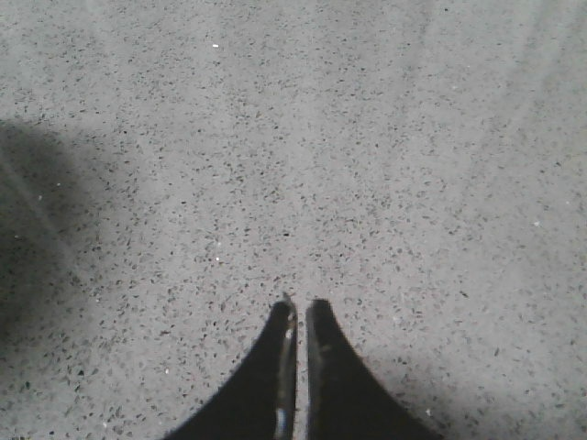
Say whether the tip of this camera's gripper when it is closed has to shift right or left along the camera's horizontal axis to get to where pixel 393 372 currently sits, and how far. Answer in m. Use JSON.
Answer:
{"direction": "right", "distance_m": 0.040}

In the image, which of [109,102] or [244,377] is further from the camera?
[109,102]

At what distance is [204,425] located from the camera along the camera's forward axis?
0.216ft

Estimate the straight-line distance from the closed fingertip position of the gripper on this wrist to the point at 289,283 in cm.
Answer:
10.1

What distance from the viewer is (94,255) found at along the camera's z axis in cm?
22.8

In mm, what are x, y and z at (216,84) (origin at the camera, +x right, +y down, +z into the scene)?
(-57, -89, 318)

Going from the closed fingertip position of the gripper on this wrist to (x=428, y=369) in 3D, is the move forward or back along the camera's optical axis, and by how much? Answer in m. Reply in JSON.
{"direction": "forward", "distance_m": 0.074}

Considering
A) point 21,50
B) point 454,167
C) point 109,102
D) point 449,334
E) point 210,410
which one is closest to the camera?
point 210,410

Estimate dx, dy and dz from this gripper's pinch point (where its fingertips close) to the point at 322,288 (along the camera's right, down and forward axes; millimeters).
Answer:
(11, 6, 99)

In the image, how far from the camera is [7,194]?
25.2cm

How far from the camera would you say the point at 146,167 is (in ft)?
0.876

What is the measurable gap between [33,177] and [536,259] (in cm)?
27.7

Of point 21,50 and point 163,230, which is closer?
point 163,230

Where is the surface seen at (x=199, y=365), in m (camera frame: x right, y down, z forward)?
(-0.042, 0.066, 0.193)

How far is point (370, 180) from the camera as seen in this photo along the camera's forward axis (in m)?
0.261

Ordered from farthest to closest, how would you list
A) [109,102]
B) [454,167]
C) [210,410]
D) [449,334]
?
[109,102] > [454,167] > [449,334] > [210,410]

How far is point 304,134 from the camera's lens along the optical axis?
0.938 feet

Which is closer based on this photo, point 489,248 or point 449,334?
point 449,334

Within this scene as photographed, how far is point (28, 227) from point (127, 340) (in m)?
0.090

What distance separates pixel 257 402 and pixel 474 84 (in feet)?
0.999

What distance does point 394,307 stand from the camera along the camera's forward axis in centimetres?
21.0

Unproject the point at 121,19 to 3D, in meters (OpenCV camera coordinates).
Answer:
(-0.144, -0.157, 0.372)

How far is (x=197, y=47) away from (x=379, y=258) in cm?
22.5

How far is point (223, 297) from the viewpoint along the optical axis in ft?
0.699

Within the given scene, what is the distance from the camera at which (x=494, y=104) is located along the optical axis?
0.305 meters

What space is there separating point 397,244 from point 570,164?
0.412 ft

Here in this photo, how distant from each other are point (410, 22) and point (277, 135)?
0.571 ft
